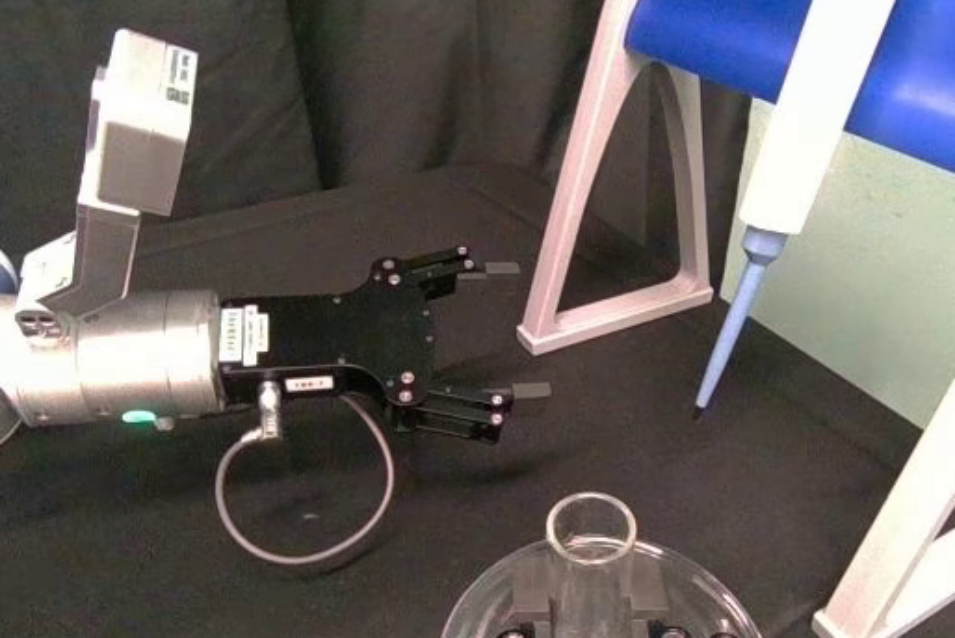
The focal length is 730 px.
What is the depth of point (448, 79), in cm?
75.6
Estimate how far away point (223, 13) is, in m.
0.62
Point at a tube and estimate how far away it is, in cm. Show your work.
Location: (582, 611)
Edge pixels: (552, 611), (627, 611)
Apparent size = 627 - 552 = 75 px
Physical size ~ 1.6 cm
Depth = focal length * physical size / apparent size = 730 * 1.6 / 75 = 15.6 cm
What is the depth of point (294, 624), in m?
0.35
